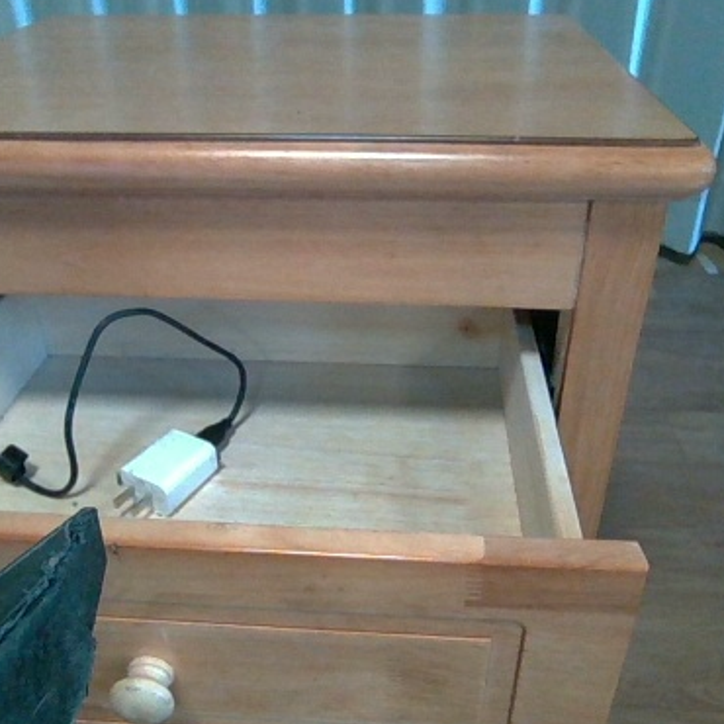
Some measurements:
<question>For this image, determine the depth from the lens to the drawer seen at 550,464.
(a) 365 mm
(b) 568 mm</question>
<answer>(a) 365 mm</answer>
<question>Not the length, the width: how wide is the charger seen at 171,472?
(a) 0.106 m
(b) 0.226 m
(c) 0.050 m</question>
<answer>(c) 0.050 m</answer>
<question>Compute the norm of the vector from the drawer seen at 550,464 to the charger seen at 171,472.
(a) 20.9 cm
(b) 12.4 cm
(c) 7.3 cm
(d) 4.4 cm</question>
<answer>(a) 20.9 cm</answer>
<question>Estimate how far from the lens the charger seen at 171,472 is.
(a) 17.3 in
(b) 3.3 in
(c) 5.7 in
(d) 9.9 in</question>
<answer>(a) 17.3 in</answer>
